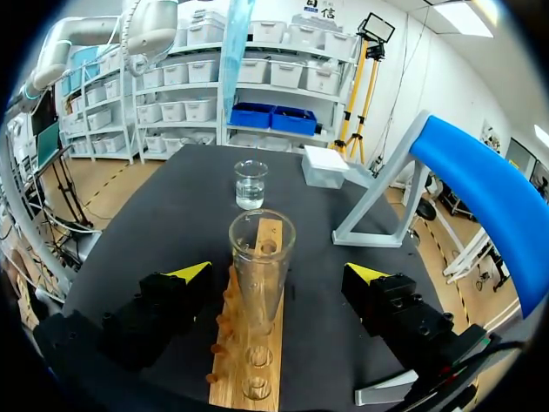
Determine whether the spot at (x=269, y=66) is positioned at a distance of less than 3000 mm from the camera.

Yes.

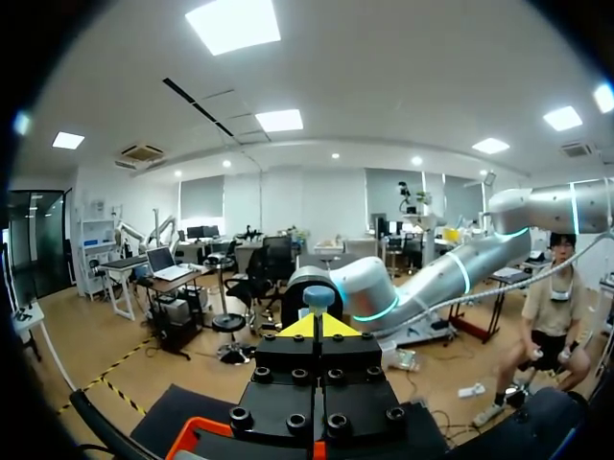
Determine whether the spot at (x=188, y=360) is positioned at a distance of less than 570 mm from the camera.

No.

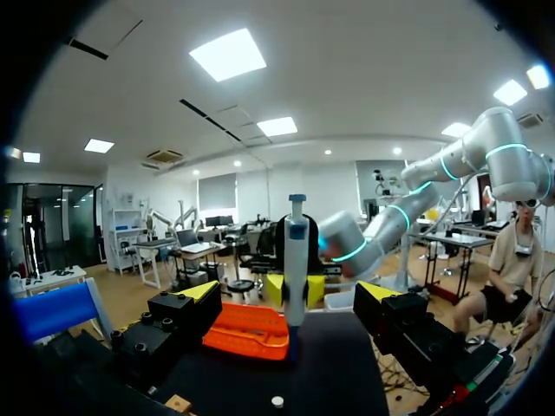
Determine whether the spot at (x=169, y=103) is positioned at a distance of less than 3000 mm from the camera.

Yes.

